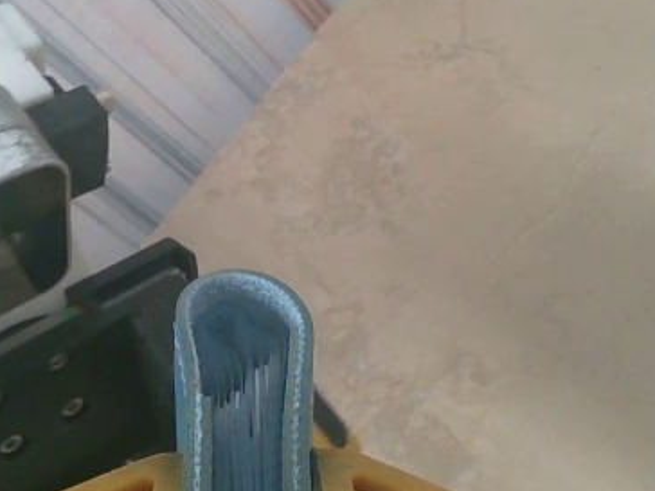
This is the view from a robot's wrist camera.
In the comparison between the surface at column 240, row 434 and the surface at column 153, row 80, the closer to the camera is the surface at column 240, row 434.
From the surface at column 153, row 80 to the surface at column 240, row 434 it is sixty-nine centimetres.
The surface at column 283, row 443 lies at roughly eight centimetres from the camera.
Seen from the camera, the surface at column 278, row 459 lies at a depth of eight centimetres.
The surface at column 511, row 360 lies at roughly forty centimetres from the camera.
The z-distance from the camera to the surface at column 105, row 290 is seventeen centimetres.
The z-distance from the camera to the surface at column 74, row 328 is sixteen centimetres.
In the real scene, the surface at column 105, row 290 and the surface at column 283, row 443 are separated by ten centimetres, point to point.
